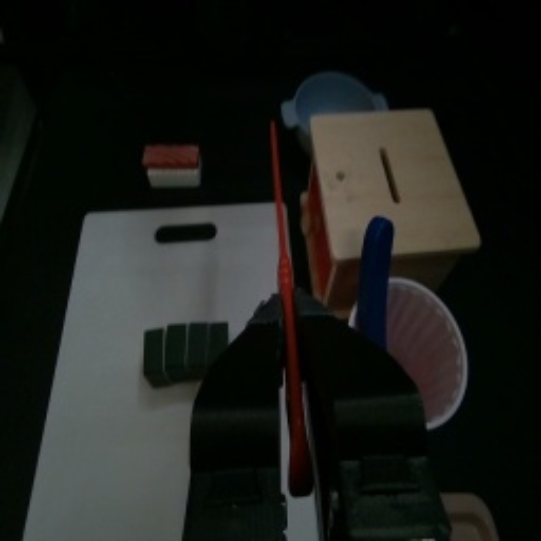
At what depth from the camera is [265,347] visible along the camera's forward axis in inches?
3.71

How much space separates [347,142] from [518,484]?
323mm

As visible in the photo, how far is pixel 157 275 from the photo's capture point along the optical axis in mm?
413

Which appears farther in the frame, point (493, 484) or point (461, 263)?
point (461, 263)

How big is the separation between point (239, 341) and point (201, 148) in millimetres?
456

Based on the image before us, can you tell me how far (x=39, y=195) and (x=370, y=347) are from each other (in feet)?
1.72

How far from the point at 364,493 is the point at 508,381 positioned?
0.41m

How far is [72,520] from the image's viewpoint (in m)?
0.30

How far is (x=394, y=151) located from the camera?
1.230ft

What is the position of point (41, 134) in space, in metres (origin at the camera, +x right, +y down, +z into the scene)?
(-0.363, -0.161, 0.512)

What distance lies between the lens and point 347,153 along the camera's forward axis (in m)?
0.37

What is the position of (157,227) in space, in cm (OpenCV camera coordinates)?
(-15.5, -4.4, 44.5)

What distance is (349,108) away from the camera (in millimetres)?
531

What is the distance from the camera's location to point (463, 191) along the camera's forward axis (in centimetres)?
50.8

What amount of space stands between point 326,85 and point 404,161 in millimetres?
219

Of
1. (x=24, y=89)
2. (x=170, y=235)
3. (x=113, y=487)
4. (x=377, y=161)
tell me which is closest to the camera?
(x=113, y=487)

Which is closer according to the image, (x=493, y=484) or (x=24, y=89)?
(x=493, y=484)

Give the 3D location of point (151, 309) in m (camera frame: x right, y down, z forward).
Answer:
(-0.145, 0.034, 0.393)

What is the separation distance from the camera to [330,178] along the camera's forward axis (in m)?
0.35

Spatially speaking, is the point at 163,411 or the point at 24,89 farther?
the point at 24,89

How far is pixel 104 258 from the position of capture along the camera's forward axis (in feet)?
1.38

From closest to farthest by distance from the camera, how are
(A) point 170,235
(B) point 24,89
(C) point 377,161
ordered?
(C) point 377,161
(A) point 170,235
(B) point 24,89

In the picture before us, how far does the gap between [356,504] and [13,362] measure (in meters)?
0.42
